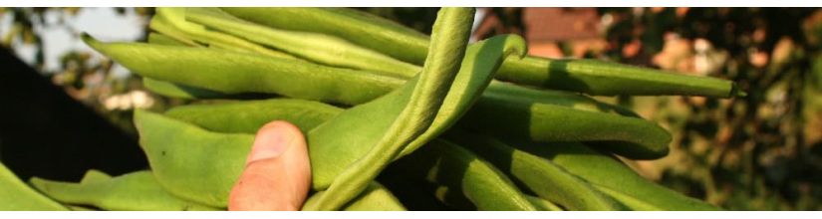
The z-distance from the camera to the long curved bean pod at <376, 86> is four hundred eighty-five millimetres.
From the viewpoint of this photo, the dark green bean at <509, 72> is five hundred fifteen millimetres away.
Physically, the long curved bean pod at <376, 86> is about one hundred eighty-four millimetres in length.
